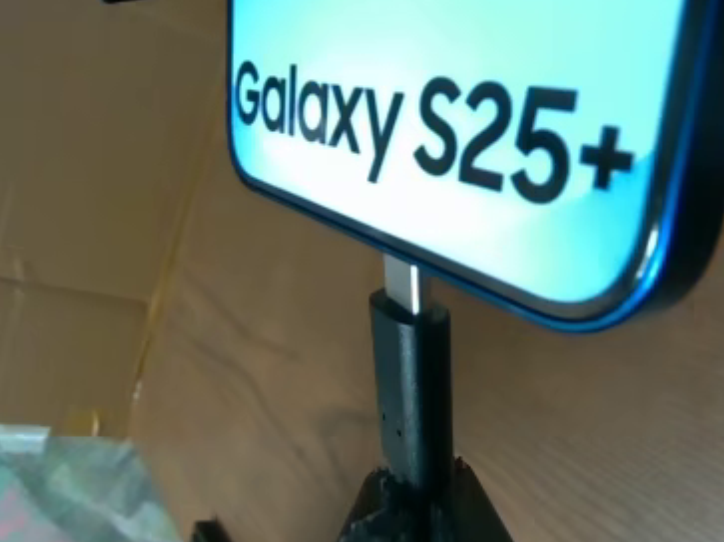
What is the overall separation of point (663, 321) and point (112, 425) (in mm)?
888

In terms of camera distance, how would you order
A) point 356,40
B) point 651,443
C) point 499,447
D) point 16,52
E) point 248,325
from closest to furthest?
point 356,40 → point 651,443 → point 499,447 → point 248,325 → point 16,52

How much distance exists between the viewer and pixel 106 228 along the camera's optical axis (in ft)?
2.982

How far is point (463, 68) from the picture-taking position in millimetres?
58

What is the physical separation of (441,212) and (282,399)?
1.853 feet

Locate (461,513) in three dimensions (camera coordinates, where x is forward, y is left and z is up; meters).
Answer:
(0.074, -0.012, -0.028)

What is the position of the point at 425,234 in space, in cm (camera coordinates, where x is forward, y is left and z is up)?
(6.5, -0.7, 0.4)

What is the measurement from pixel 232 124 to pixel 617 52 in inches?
2.54

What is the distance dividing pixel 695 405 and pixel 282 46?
275mm

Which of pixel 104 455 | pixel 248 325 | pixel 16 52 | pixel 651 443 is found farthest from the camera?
pixel 104 455

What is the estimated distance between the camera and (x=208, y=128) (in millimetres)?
930

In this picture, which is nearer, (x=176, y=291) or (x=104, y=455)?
(x=176, y=291)

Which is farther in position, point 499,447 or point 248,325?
point 248,325

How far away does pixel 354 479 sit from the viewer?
1.605 ft

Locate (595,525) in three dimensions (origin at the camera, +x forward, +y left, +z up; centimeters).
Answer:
(31.4, -11.7, -12.7)

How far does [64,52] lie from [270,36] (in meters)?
0.854

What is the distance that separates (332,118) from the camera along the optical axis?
7.6 cm

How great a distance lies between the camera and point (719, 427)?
0.898 ft

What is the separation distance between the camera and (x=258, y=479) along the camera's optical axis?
24.13 inches

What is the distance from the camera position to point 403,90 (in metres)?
0.065

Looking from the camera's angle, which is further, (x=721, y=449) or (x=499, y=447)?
(x=499, y=447)

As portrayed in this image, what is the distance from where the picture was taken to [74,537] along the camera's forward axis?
3.341ft
